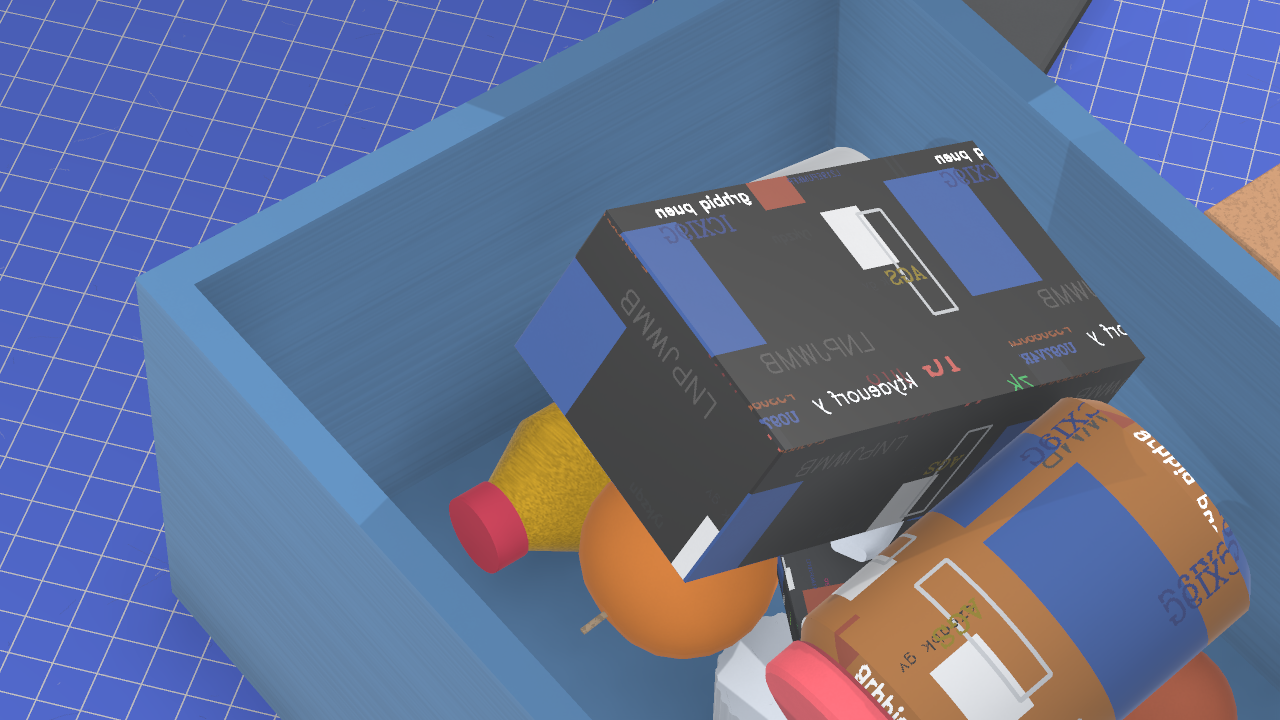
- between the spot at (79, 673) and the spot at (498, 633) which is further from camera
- the spot at (79, 673)
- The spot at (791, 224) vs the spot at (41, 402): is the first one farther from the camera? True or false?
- false
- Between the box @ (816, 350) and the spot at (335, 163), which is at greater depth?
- the spot at (335, 163)
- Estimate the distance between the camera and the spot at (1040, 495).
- 1.3 meters
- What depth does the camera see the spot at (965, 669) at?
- 1.3 meters
